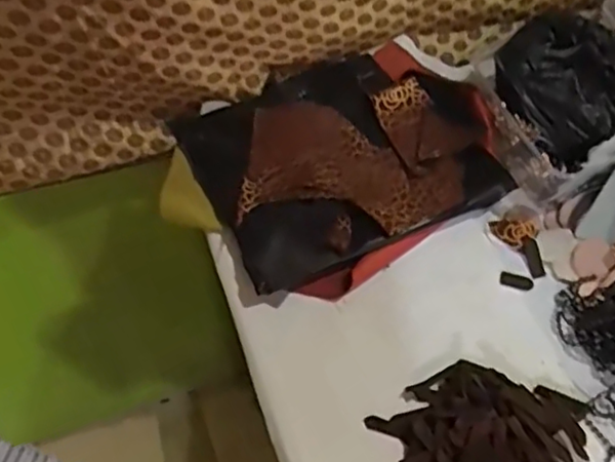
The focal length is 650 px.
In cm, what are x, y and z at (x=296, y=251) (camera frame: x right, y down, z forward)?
(-0.9, 1.6, 52.7)

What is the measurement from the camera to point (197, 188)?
22.85 inches

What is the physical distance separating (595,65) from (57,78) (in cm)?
47.1

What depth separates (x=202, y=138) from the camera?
0.630 m

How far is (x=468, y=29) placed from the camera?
2.309ft

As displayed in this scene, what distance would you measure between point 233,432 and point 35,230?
0.609m

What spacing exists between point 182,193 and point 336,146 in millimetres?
144

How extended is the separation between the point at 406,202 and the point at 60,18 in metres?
0.319

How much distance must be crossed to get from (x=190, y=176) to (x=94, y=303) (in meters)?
0.435

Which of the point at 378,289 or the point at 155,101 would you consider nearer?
the point at 378,289

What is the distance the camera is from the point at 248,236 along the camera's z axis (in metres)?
0.542

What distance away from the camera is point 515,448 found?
0.456 m

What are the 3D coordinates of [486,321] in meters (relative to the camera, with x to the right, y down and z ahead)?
(0.145, 0.074, 0.525)

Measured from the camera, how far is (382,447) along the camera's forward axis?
0.470 m

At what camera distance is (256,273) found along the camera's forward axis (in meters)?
0.524

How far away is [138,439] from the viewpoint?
50.96 inches

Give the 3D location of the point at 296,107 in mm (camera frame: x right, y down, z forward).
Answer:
(-10, -119, 632)

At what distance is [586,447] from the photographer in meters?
0.464

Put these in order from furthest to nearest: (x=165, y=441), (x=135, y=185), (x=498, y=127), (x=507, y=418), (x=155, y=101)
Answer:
1. (x=165, y=441)
2. (x=135, y=185)
3. (x=155, y=101)
4. (x=498, y=127)
5. (x=507, y=418)

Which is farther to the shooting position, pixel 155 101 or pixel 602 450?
pixel 155 101

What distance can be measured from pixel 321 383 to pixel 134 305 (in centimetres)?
55.9

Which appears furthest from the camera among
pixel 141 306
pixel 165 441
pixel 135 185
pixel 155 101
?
pixel 165 441

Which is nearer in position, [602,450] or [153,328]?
[602,450]
